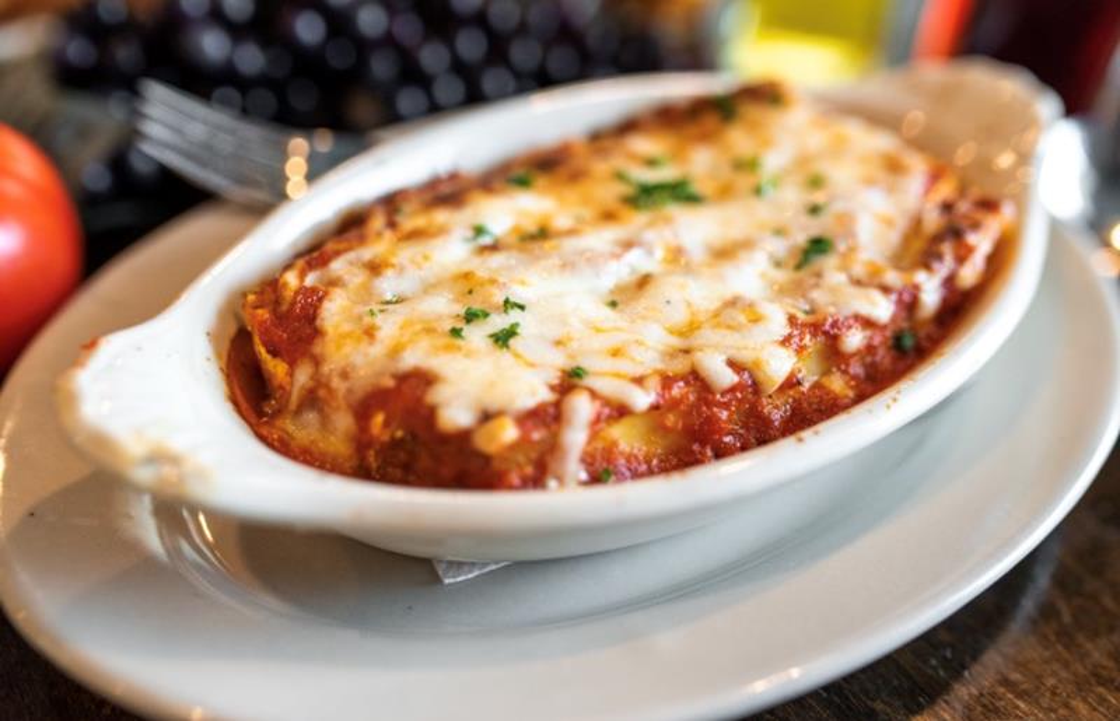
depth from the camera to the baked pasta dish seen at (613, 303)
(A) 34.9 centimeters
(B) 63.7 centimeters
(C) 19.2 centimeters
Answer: A
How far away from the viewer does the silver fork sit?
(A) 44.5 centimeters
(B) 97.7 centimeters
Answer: A
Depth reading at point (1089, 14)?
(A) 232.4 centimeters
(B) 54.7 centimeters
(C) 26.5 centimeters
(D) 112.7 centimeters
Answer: B
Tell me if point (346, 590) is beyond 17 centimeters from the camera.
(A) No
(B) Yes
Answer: B
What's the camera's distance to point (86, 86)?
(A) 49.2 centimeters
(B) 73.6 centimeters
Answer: A
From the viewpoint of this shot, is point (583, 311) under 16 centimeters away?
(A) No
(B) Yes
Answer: A
